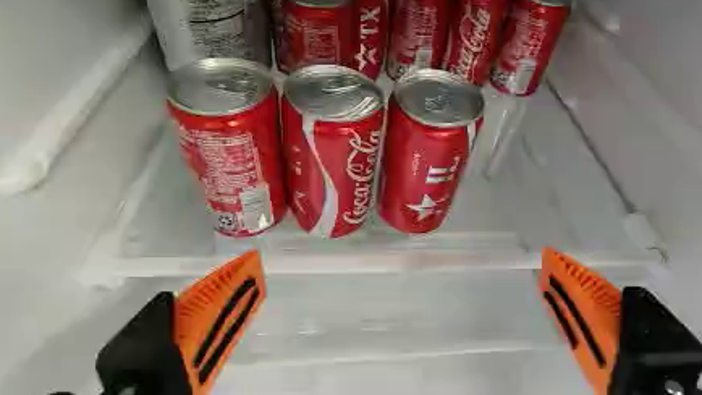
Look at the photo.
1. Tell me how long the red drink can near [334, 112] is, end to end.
It's 4 inches long.
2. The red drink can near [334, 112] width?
Approximately 2 inches.
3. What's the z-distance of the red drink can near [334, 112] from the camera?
Close to 8 inches.
